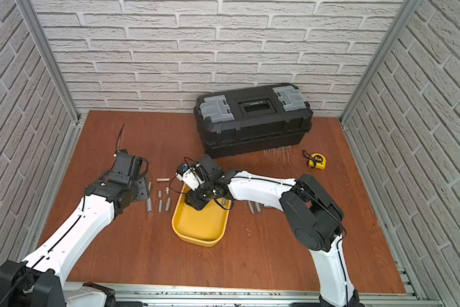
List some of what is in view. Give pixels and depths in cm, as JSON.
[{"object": "yellow tape measure", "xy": [317, 161], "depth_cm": 106.1}, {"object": "black plastic toolbox", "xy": [243, 121], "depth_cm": 98.5}]
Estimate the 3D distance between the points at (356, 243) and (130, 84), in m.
0.988
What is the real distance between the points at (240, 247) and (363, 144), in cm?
67.8
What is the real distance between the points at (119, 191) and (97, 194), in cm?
4.3
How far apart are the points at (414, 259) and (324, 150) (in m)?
0.447
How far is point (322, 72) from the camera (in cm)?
110.2
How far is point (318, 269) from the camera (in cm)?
62.4
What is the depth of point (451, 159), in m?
0.744
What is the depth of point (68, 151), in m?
1.144
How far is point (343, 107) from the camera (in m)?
1.230
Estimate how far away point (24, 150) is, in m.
0.909
